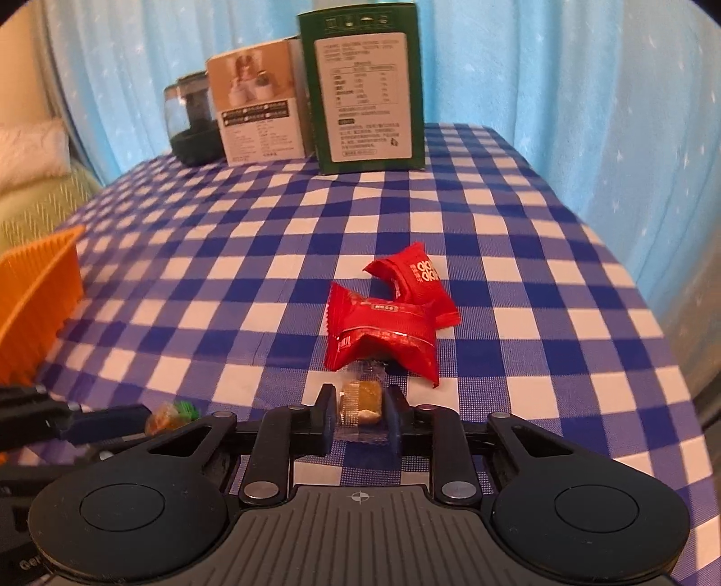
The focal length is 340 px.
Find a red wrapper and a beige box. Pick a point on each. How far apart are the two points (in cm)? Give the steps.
Red wrapper: at (364, 326), depth ≈ 17.1 cm
Beige box: at (259, 90), depth ≈ 37.8 cm
Gap across the image ≈ 34.3 cm
Depth gap = 37.8 − 17.1 = 20.7 cm
Distance = √(gap across the image² + depth gap²) = √(34.3² + 20.7²) = 40.1 cm
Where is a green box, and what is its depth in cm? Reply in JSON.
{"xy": [361, 52], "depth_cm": 27.5}
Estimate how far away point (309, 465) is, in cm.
15.1
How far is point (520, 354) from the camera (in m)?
0.18
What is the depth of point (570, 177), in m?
0.56
